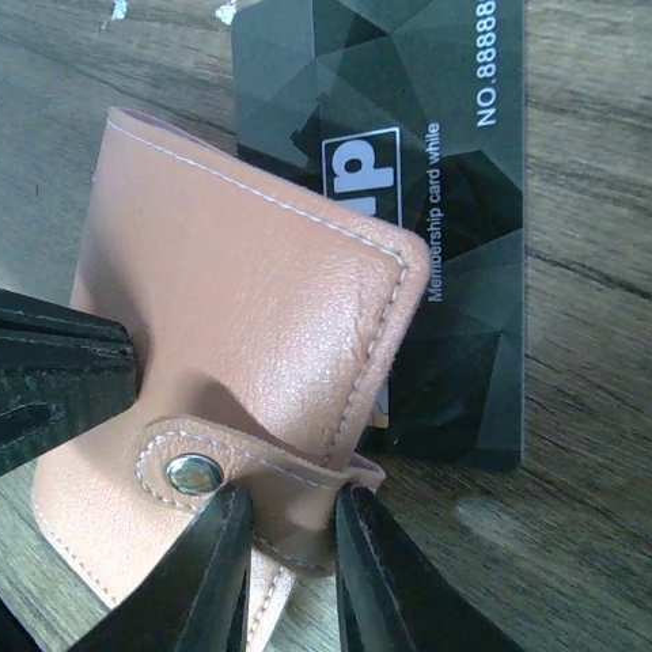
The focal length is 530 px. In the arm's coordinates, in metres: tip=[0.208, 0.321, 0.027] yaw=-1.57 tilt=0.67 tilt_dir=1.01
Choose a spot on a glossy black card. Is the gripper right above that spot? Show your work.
Glossy black card: pixel (383, 105)
Spot straight below the gripper: (291, 517)
Gap right in the image ≈ 0.011 m
Gap up in the image ≈ 0.073 m
Image right, in the arm's axes = (cos(yaw), sin(yaw)) = (cos(-1.57), sin(-1.57)) = (0.001, -1.000)
Image up, in the arm's axes = (-sin(yaw), cos(yaw)) = (1.000, 0.001)
Move = gap right * image right + gap up * image up = 0.011 * (0.001, -1.000) + 0.073 * (1.000, 0.001) = (0.073, -0.011) m
New position = tip + move = (0.208, 0.321) + (0.073, -0.011) = (0.281, 0.310) m
Length of the move = sqrt(0.073^2 + (-0.011)^2) = 0.074 m
Lined up (within 0.02 m)? 0.074 >= 0.02, so no
